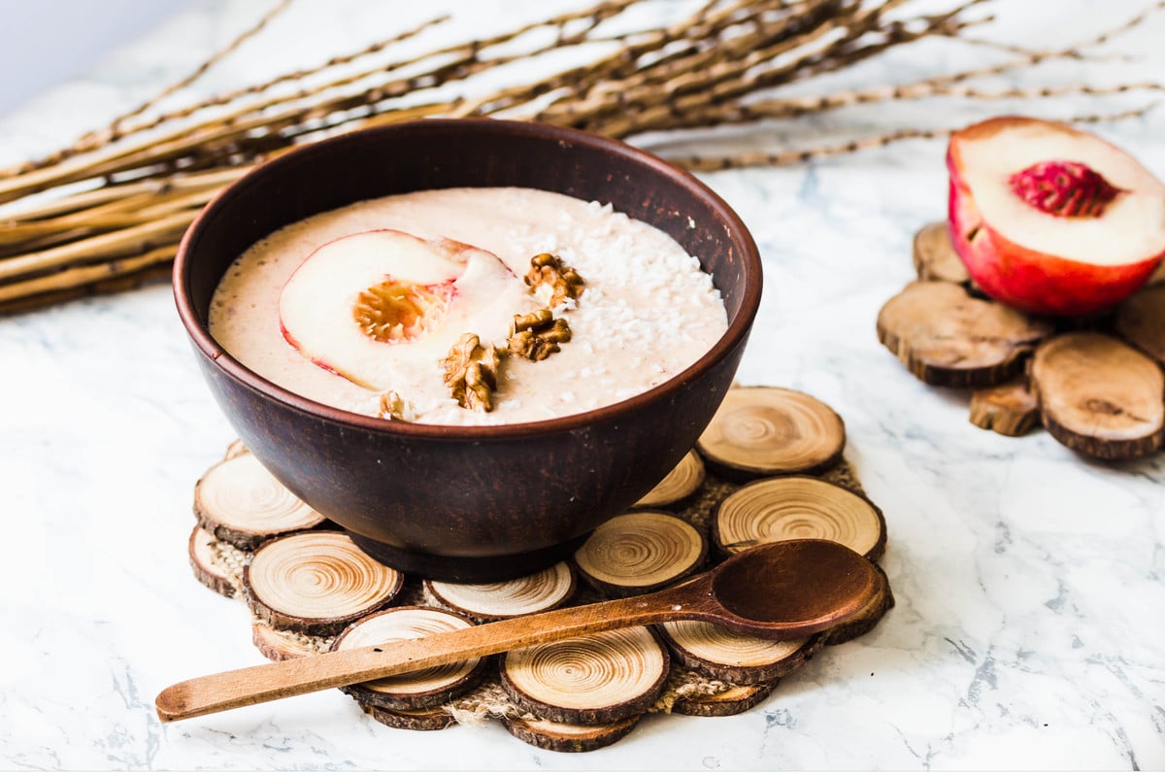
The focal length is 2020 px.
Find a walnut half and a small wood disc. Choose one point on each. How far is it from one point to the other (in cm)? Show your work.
Walnut half: pixel (472, 373), depth ~ 49.5 cm
Small wood disc: pixel (797, 515), depth ~ 55.9 cm
Gap in the image plane ~ 9.5 cm
Depth gap = 55.9 - 49.5 = 6.4 cm
Distance = sqrt(gap in the image plane**2 + depth gap**2) = sqrt(9.5**2 + 6.4**2) = 11.5 cm
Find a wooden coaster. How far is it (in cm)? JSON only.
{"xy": [579, 666], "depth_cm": 50.7}
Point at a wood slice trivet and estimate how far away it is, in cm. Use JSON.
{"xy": [499, 700], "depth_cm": 50.3}
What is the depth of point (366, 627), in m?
0.514
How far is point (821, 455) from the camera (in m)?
0.585
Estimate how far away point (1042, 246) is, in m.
0.629
